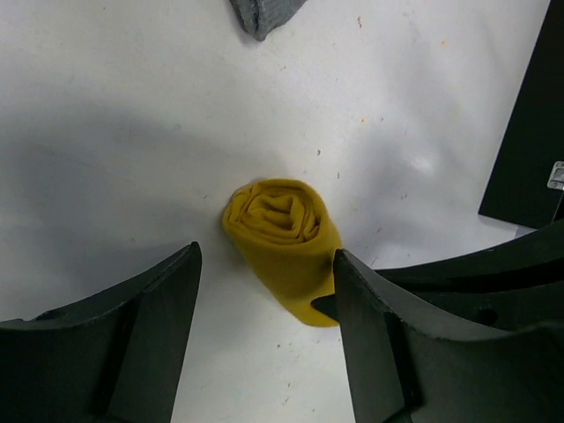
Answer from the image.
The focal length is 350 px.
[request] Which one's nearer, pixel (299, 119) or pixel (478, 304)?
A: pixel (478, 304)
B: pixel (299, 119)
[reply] A
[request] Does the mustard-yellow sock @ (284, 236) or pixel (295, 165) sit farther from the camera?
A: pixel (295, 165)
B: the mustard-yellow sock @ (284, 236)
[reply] A
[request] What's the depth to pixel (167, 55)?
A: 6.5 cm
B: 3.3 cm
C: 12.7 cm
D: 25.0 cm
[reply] C
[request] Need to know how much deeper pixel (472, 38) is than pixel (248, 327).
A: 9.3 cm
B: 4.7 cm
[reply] A
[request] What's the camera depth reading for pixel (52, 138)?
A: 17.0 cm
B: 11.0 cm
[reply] B
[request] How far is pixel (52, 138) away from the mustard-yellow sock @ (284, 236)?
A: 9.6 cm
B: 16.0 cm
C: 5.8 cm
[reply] A
